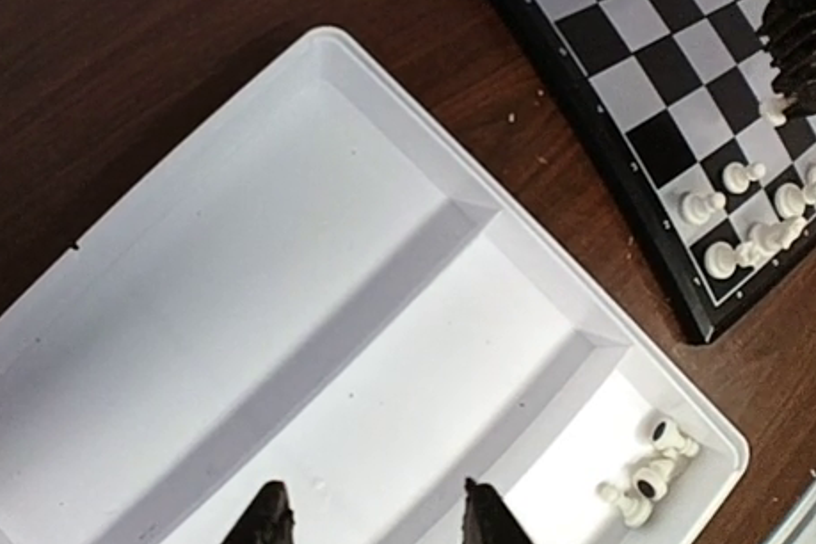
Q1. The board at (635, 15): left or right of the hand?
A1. The answer is right.

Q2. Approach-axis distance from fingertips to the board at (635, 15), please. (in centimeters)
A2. 23.8 cm or so.

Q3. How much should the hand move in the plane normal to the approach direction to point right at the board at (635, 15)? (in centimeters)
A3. The gripper should go 13.4 cm right and 5.8 cm up.

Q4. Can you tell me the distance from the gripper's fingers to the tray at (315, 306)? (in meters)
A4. It's 0.157 m.

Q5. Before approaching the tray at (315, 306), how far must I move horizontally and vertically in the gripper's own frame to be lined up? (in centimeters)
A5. Aligning the claw with the tray at (315, 306) in the gripper's own frame takes 2.7 cm left and 5.6 cm down.

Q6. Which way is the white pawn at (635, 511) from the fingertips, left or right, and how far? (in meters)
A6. Something like 0.116 m right.

